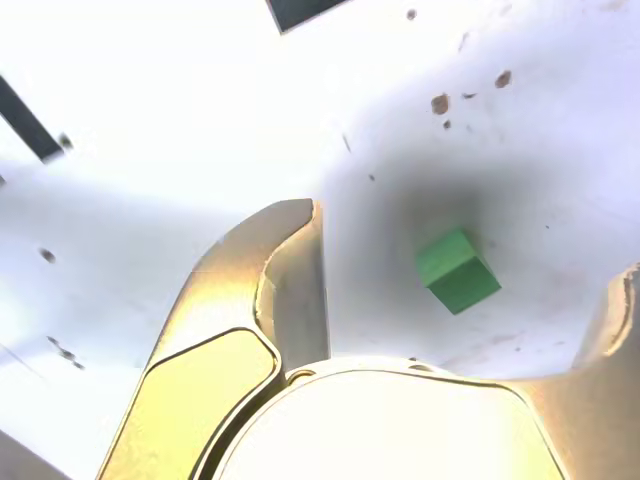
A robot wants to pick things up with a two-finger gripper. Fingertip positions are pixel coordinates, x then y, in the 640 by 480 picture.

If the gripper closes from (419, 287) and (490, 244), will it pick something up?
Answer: Yes

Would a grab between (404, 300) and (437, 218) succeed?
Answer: No

